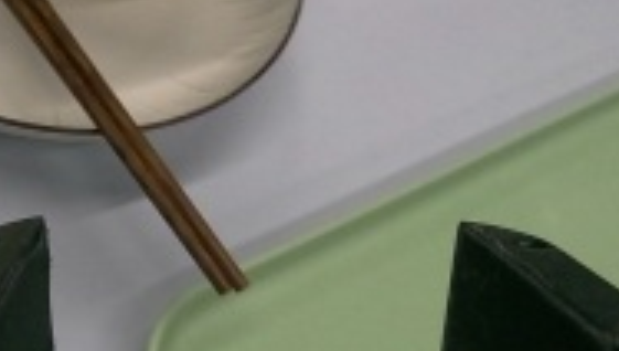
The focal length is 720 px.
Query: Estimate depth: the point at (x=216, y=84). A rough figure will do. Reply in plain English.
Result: Close to 25 cm.
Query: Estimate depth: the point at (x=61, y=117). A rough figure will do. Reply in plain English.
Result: Close to 22 cm.
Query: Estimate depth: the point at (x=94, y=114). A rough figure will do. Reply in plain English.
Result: Close to 21 cm.
